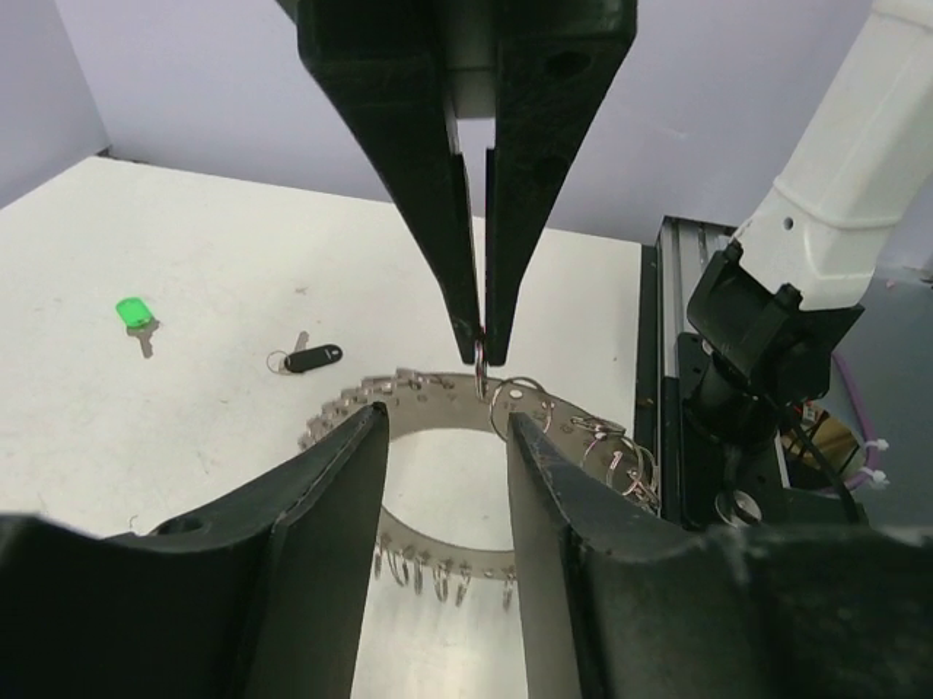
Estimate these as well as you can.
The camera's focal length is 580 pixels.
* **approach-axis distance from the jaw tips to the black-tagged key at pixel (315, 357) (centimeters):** 21.8
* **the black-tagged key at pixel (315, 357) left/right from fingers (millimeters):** left 121
